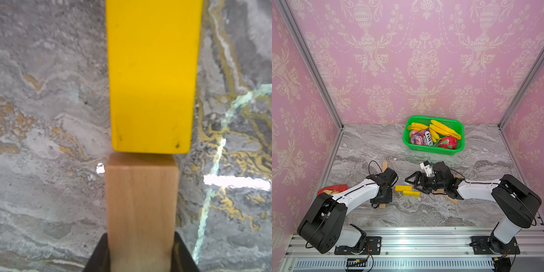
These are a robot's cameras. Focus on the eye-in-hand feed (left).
In the comparison between point 268,197 and the yellow stem bar located at 152,65, the closer to the camera is the yellow stem bar located at 152,65.
In the comparison between point 90,226 and point 221,3, the closer to the camera is point 221,3.
In the comparison between point 77,238 and point 166,144, the closer to the camera is point 166,144.
The camera sees the tan bar located at 141,198 at a depth of 7.2 centimeters.
The z-distance from the camera to point 97,268 is 6.9 centimeters.
As far as I can tell, point 124,120 is 6.5 centimeters from the camera.
